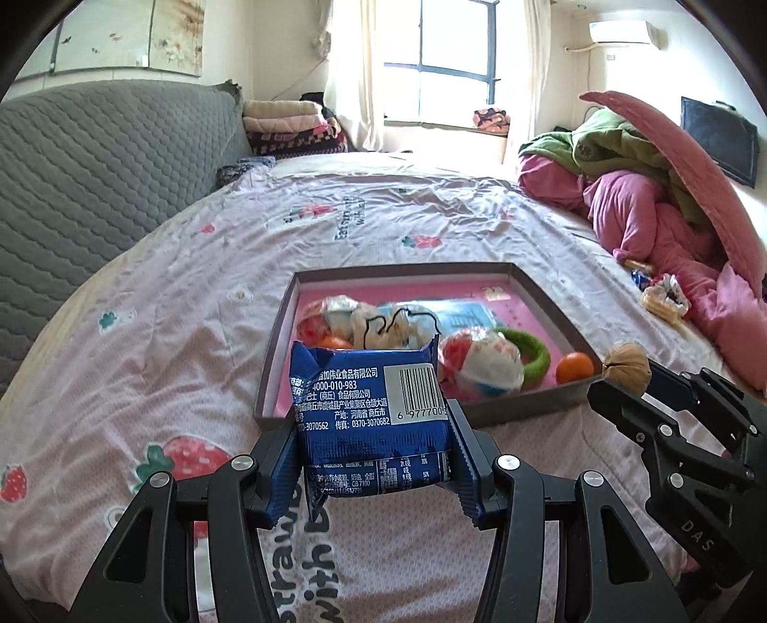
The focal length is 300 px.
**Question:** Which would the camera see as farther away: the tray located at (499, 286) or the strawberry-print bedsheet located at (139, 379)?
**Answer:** tray

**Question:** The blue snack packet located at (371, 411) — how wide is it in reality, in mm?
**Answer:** 52

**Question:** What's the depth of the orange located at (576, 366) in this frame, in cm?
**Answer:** 21.5

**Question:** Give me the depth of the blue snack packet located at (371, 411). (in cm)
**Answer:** 9.7

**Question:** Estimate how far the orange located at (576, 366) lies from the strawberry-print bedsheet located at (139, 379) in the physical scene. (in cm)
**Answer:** 43.9

